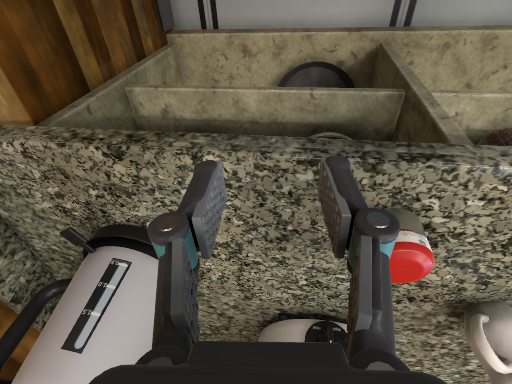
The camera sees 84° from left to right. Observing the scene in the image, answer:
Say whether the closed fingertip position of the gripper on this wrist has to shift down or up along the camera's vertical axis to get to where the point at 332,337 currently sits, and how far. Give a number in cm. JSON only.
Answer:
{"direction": "down", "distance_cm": 21.4}

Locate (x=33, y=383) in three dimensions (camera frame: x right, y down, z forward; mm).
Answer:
(-221, 191, 281)

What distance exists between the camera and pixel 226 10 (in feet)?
3.05

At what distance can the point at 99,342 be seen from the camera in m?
0.31

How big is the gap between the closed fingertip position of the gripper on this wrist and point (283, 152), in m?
0.16

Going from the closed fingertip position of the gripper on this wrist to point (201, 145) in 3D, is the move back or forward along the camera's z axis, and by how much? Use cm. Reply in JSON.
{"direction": "forward", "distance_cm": 17.5}

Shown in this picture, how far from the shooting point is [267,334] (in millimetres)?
490

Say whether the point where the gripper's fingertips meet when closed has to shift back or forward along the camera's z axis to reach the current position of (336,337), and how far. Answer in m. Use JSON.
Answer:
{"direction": "forward", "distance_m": 0.290}

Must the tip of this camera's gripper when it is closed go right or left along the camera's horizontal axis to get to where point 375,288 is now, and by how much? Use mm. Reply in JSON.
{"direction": "right", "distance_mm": 26}

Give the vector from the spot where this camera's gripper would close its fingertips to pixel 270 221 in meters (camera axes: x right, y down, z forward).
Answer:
(0.011, 0.036, 0.219)

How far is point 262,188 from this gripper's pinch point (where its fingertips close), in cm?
18.7

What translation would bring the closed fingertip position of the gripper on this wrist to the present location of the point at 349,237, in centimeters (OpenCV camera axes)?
(3.1, 1.8, -2.0)

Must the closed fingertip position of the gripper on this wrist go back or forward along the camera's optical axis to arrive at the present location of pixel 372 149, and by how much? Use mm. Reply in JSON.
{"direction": "forward", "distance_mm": 157}

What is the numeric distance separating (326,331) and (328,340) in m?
0.02

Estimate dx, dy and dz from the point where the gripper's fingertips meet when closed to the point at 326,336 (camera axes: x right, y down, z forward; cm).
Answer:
(9.9, 21.8, 29.0)

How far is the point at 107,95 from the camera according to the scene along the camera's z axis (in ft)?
2.12

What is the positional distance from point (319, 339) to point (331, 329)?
0.93 inches

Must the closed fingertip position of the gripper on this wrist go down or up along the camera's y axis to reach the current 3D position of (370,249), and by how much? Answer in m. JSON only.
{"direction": "down", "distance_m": 0.017}

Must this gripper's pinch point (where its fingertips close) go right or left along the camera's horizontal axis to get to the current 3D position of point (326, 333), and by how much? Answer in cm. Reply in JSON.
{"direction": "right", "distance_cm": 10.0}

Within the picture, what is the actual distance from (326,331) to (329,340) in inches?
0.70
